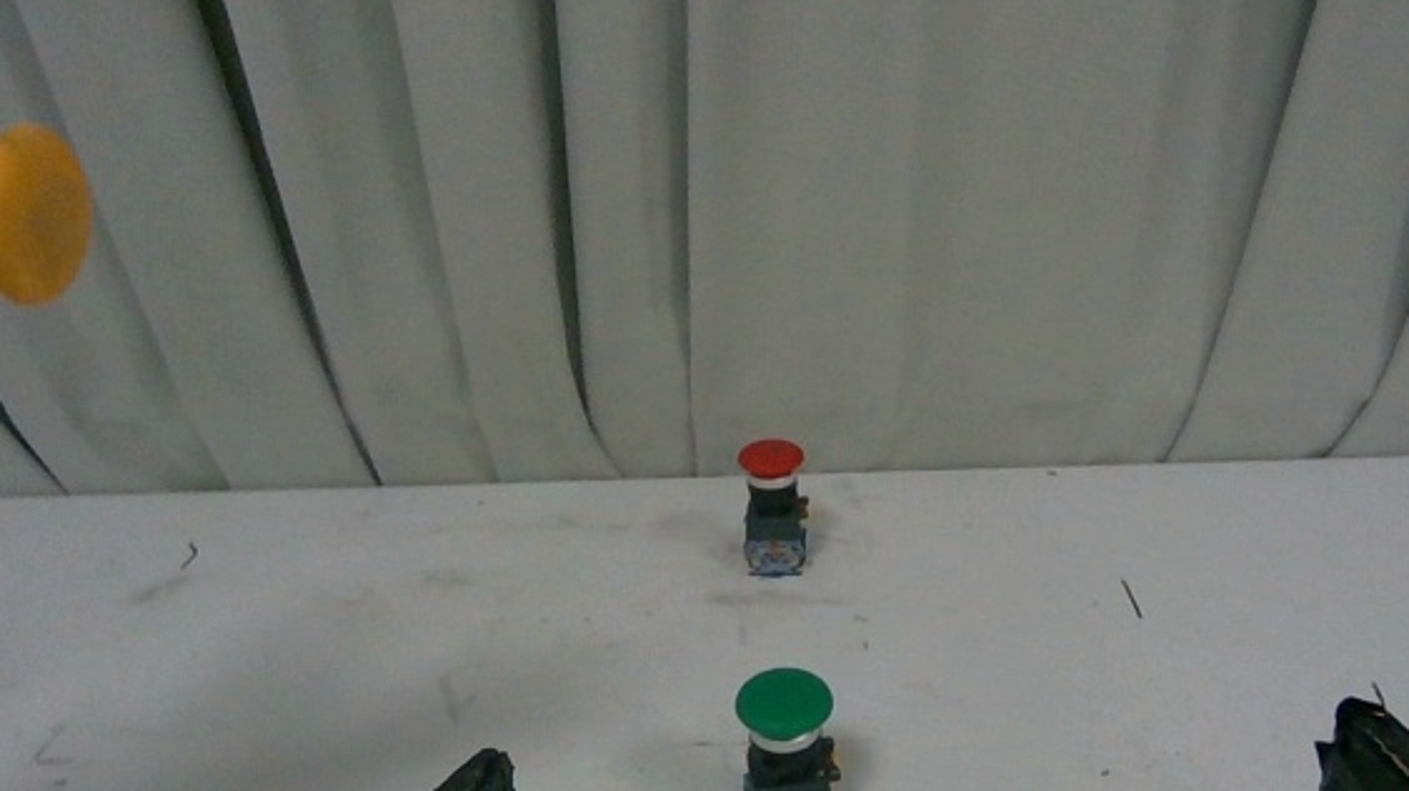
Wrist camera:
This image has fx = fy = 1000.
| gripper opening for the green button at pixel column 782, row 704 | 3.8 centimetres |
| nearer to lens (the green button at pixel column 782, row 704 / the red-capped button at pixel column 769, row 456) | The green button |
